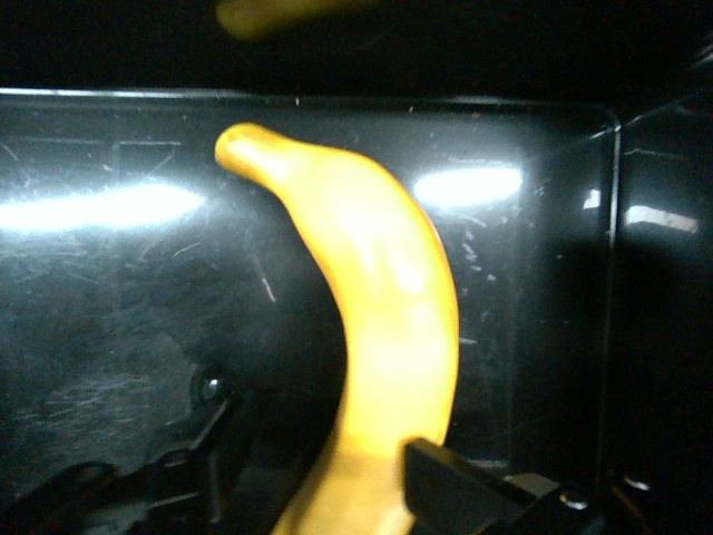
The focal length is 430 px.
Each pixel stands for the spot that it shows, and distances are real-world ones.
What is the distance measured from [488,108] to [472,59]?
0.03m

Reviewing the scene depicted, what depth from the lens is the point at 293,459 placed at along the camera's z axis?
6.47 inches

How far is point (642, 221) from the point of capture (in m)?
0.15

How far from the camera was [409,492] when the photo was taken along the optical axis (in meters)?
0.13

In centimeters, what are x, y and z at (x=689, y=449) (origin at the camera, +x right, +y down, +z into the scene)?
(10.2, 5.5, 13.2)

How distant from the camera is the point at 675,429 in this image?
137 millimetres

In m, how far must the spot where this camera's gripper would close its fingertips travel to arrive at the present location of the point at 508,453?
0.07

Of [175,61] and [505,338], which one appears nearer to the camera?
[175,61]

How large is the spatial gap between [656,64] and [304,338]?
0.14 m

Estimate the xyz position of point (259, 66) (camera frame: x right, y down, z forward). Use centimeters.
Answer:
(-3.2, -6.6, 13.7)

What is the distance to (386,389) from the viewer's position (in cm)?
11.8

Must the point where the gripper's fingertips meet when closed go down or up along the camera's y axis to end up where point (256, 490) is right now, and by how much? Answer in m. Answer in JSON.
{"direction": "down", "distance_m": 0.022}

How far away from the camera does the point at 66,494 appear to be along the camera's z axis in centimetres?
9.9

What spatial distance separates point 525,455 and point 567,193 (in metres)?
0.10

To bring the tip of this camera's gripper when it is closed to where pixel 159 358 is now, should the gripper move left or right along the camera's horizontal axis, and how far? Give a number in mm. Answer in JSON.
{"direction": "left", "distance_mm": 64}

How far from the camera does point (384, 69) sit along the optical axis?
13.8 cm

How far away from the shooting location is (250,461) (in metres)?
0.16

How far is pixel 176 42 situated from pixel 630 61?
5.32 inches

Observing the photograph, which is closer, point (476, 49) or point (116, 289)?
point (476, 49)

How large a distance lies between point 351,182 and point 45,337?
5.12 inches

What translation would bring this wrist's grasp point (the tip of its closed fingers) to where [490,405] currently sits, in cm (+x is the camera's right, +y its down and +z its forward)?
(6.1, -1.1, 0.1)

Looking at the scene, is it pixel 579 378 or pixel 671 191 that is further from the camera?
pixel 579 378

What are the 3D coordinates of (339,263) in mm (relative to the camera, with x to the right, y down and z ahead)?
(-6, -2, 120)

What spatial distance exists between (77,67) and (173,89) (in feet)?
0.10

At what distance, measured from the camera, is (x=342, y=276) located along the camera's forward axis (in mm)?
121
